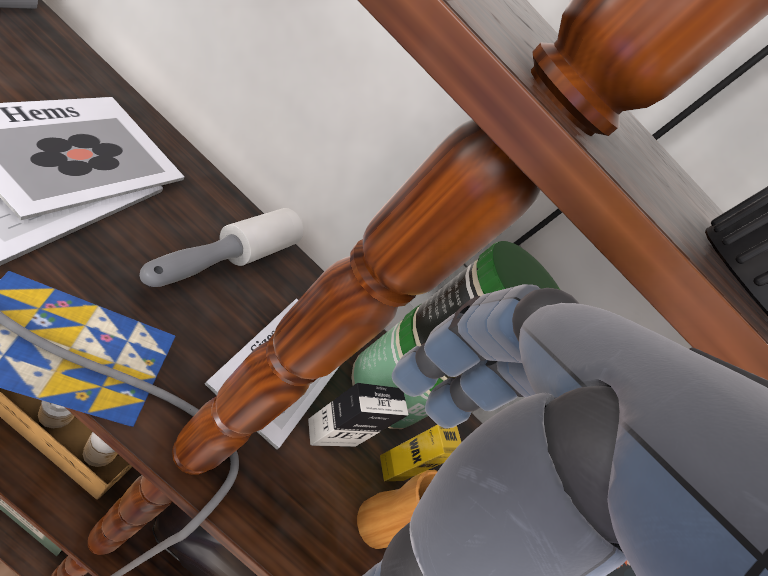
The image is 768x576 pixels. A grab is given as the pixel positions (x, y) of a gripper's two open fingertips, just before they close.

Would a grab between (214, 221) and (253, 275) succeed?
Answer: Yes

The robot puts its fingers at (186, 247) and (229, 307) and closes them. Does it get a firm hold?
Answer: No

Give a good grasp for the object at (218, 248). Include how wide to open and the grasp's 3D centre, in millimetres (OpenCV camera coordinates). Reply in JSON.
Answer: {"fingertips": [[215, 220], [257, 275]], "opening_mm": 88, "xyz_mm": [-182, -49, 540]}

